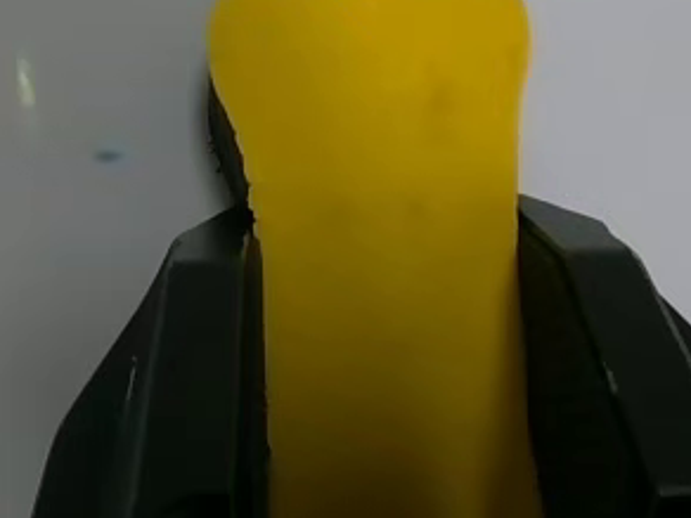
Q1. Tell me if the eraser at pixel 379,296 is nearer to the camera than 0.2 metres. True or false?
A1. True.

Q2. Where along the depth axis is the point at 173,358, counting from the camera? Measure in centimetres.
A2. Around 7 centimetres.

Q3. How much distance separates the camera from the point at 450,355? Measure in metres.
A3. Around 0.09 metres.

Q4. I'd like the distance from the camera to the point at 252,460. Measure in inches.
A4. Around 3 inches.

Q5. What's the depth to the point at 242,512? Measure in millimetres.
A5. Around 66 millimetres.

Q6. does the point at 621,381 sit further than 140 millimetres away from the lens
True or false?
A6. False.

